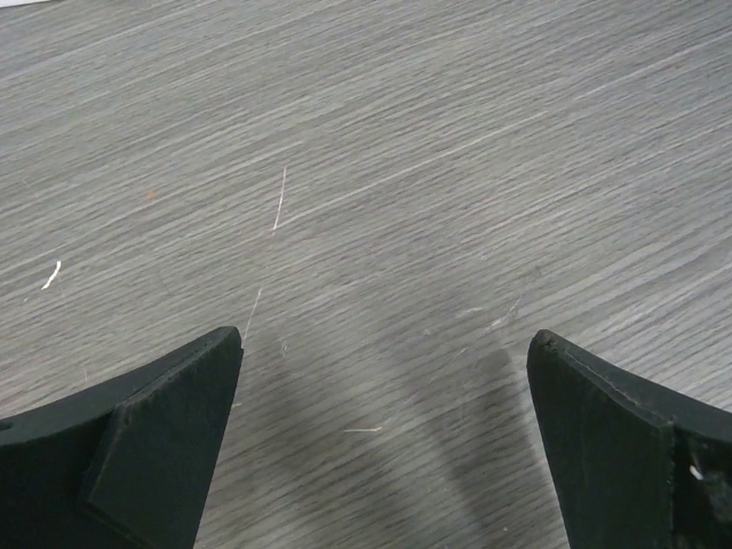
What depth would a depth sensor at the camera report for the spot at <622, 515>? 0.087 m
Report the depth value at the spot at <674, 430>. 0.072 m
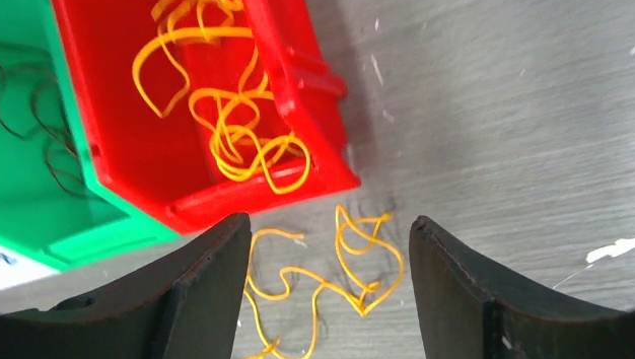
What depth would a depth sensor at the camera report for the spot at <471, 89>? 0.223 m
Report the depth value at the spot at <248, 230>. 0.150 m
